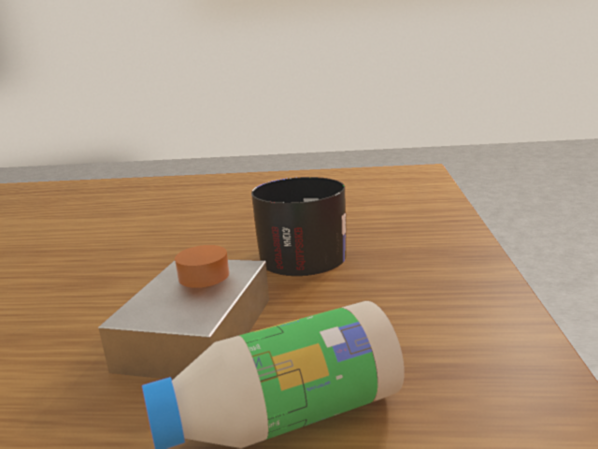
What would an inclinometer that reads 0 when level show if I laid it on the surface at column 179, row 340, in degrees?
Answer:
approximately 90 degrees
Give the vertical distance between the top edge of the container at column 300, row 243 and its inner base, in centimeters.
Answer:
approximately 6.2 cm
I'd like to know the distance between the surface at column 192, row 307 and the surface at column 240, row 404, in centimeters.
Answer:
approximately 10.5 cm
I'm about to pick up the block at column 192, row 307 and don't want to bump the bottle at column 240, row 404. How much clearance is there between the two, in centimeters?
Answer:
approximately 1.9 cm
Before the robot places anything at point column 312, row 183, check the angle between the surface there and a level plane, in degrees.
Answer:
approximately 90 degrees
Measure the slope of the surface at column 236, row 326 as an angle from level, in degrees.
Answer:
approximately 90 degrees
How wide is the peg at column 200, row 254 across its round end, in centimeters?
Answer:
approximately 3.6 cm
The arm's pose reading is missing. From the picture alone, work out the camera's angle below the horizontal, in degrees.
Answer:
approximately 20 degrees
